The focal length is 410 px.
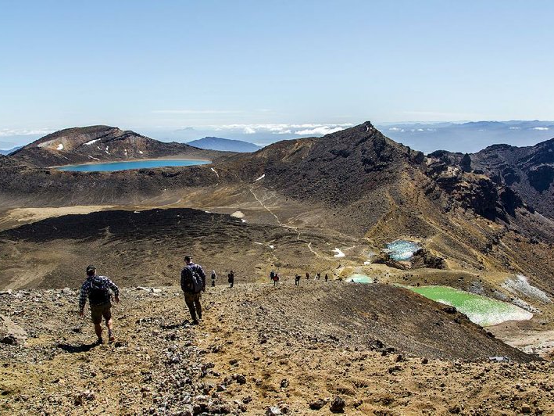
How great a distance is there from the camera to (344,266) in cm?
5297

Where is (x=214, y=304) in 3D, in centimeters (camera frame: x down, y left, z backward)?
(416, 269, -1746)

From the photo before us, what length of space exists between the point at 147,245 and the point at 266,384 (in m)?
55.3

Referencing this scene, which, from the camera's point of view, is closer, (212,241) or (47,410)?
(47,410)

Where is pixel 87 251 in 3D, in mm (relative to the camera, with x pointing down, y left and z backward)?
(6333, 27491, -58999)

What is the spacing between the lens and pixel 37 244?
206ft

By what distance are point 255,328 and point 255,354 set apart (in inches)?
106

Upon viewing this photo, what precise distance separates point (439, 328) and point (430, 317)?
106 cm

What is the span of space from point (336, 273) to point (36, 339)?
39347 millimetres

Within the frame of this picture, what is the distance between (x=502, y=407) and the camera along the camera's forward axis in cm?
815

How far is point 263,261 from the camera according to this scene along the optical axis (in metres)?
55.6

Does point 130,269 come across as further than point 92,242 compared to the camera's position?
No

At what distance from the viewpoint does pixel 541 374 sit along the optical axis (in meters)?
9.59

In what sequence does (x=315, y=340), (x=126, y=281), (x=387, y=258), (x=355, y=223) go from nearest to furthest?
(x=315, y=340) < (x=126, y=281) < (x=387, y=258) < (x=355, y=223)

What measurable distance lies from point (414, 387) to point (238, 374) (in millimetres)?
4117

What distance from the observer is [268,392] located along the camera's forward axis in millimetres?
8865

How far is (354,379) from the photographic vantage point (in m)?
9.86

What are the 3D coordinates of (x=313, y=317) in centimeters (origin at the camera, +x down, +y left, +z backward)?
(507, -170, -1884)

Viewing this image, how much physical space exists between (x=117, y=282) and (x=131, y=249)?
48.5ft

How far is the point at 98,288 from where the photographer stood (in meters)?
12.3

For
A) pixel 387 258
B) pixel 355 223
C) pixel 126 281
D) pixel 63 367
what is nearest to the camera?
pixel 63 367

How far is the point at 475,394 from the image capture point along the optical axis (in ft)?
28.9

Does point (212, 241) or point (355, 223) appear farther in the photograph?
point (355, 223)
